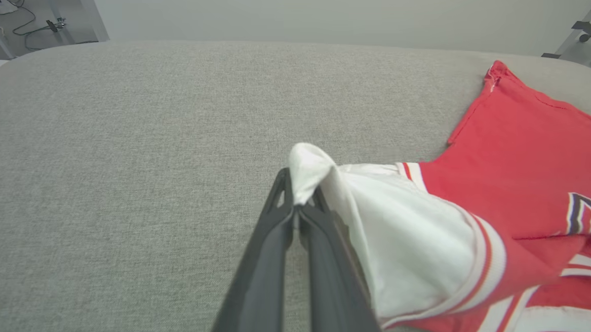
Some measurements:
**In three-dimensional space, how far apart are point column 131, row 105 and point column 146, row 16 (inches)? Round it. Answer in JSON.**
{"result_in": 17}

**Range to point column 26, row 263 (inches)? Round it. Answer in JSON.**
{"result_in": 5}

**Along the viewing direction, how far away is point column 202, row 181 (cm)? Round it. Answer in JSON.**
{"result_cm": 18}

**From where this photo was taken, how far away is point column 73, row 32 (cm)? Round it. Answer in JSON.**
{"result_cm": 107}

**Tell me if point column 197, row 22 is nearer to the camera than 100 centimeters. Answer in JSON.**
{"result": true}

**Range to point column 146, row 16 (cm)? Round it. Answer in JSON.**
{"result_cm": 51}

